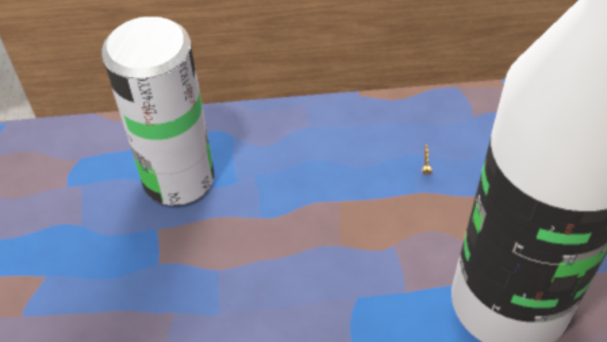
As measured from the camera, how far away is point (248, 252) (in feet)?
1.690

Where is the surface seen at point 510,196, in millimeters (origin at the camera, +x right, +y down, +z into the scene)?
(100, 13, 365)

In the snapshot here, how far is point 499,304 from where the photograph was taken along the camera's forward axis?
0.430 metres

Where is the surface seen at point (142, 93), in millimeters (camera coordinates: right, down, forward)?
(-96, -46, 448)

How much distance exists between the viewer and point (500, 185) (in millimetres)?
369

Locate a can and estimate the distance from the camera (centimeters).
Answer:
[161,108], 46.0 centimeters

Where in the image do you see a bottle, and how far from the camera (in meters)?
[586, 112], 0.312 meters

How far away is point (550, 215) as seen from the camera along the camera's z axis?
0.355 meters

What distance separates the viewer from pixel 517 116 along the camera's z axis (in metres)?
0.335

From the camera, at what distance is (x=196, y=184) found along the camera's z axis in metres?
0.528

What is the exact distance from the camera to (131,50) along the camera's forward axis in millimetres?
447

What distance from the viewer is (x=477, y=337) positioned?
47.0cm
